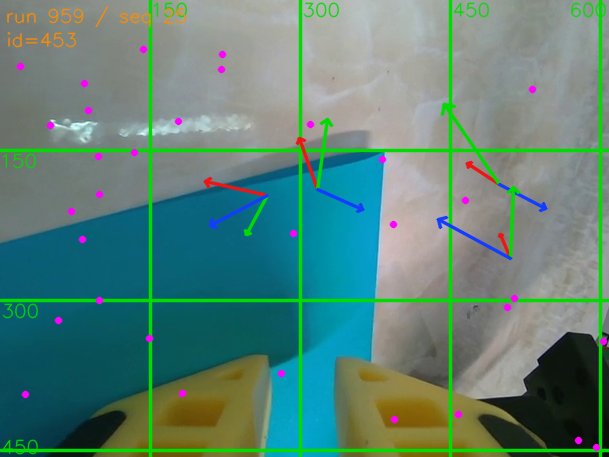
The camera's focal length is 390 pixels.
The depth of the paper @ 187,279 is 6.9 centimetres.
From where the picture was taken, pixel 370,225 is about 10.2 centimetres away.
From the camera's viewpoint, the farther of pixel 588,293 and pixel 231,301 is pixel 588,293.
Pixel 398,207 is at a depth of 11.3 centimetres.
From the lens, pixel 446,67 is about 11.0 centimetres away.
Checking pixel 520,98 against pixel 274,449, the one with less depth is pixel 274,449.
